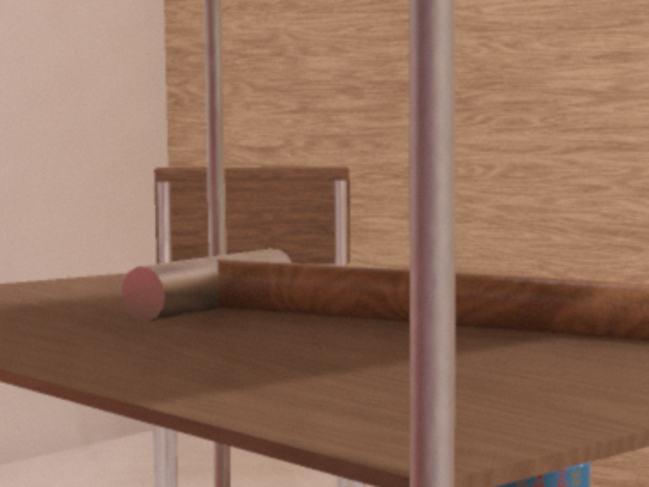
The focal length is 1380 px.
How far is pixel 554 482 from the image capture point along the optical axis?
794 millimetres

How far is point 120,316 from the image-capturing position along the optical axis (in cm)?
69.2

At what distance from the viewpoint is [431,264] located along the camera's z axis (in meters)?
0.35

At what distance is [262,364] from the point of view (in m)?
0.55

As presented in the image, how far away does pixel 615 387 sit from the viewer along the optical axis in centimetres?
49.0

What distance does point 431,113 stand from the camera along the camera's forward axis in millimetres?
346

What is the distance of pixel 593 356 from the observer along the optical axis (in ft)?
1.83

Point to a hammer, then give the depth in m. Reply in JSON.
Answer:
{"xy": [491, 301], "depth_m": 0.620}
